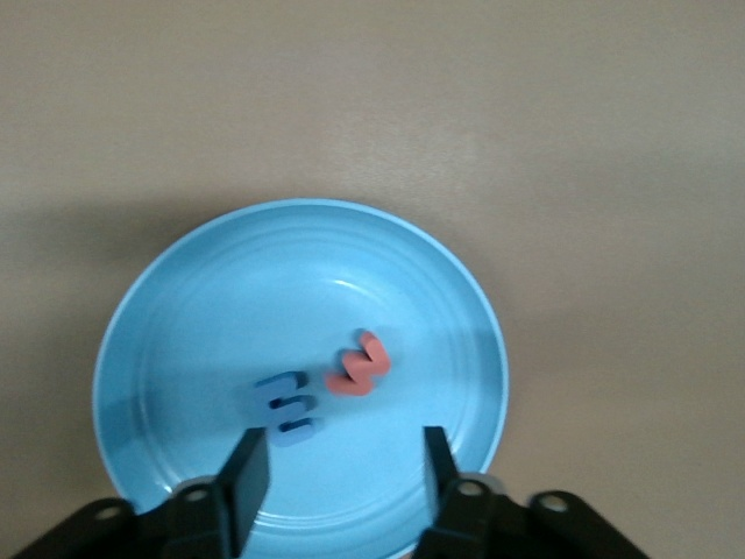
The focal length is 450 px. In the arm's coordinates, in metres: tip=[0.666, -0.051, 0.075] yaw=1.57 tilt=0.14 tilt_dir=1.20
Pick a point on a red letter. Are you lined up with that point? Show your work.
Red letter: at (359, 367)
Where the gripper would land: (334, 373)
Offset right in the picture: about 0.012 m
Offset up in the picture: about 0.004 m
Picture right, in the arm's axes = (cos(yaw), sin(yaw)) = (cos(1.57), sin(1.57)) = (0.001, 1.000)
Picture up, in the arm's axes = (-sin(yaw), cos(yaw)) = (-1.000, 0.001)
Move = offset right * picture right + offset up * picture up = 0.012 * (0.001, 1.000) + 0.004 * (-1.000, 0.001) = (-0.004, 0.012) m
Target = tip + move = (0.666, -0.051) + (-0.004, 0.012) = (0.662, -0.039) m
Distance to move = sqrt((-0.004)^2 + 0.012^2) = 0.013 m
Lined up (within 0.02 m)? 0.013 < 0.02, so yes
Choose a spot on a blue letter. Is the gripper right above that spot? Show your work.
Blue letter: at (285, 408)
Where the gripper would land: (334, 373)
Offset right in the picture: about -0.026 m
Offset up in the picture: about -0.016 m
Picture right, in the arm's axes = (cos(yaw), sin(yaw)) = (cos(1.57), sin(1.57)) = (0.001, 1.000)
Picture up, in the arm's axes = (-sin(yaw), cos(yaw)) = (-1.000, 0.001)
Move = offset right * picture right + offset up * picture up = -0.026 * (0.001, 1.000) + (-0.016) * (-1.000, 0.001) = (0.016, -0.026) m
Target = tip + move = (0.666, -0.051) + (0.016, -0.026) = (0.682, -0.077) m
Distance to move = sqrt(0.016^2 + (-0.026)^2) = 0.031 m
Lined up (within 0.02 m)? 0.031 >= 0.02, so no
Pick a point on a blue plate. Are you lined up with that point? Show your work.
Blue plate: at (153, 316)
Where the gripper would land: (334, 373)
Offset right in the picture: about -0.084 m
Offset up in the picture: about 0.037 m
Picture right, in the arm's axes = (cos(yaw), sin(yaw)) = (cos(1.57), sin(1.57)) = (0.001, 1.000)
Picture up, in the arm's axes = (-sin(yaw), cos(yaw)) = (-1.000, 0.001)
Move = offset right * picture right + offset up * picture up = -0.084 * (0.001, 1.000) + 0.037 * (-1.000, 0.001) = (-0.037, -0.084) m
Target = tip + move = (0.666, -0.051) + (-0.037, -0.084) = (0.629, -0.135) m
Distance to move = sqrt((-0.037)^2 + (-0.084)^2) = 0.092 m
Lined up (within 0.02 m)? 0.092 >= 0.02, so no
